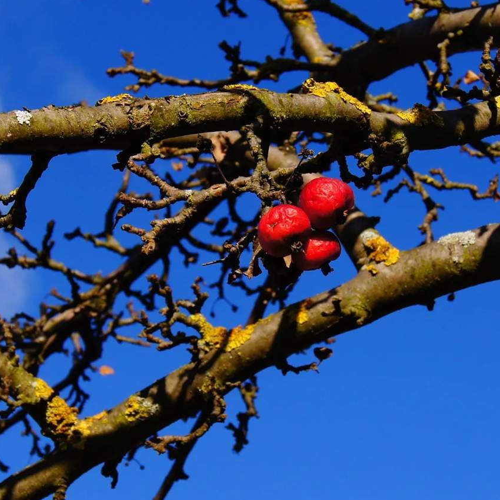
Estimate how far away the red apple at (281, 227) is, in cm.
288.7
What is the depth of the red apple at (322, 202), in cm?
313.7
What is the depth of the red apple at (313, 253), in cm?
307.8
